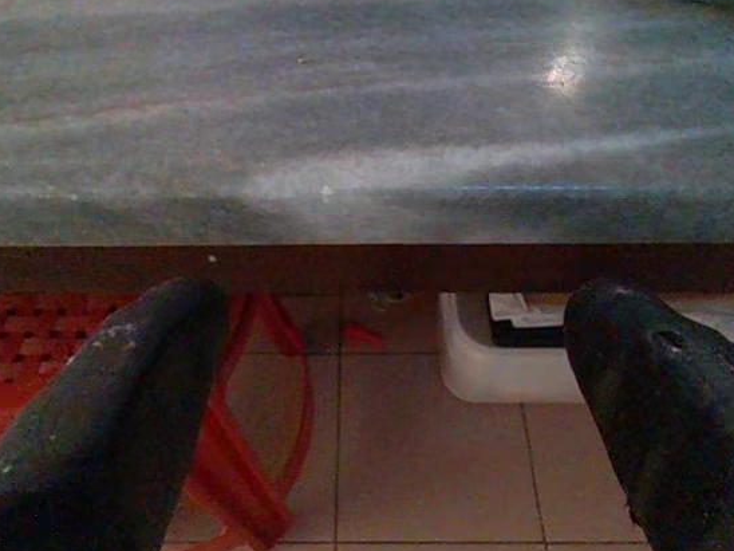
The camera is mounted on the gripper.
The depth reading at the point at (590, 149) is 105 mm.
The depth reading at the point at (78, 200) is 99 mm.
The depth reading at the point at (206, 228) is 102 mm.
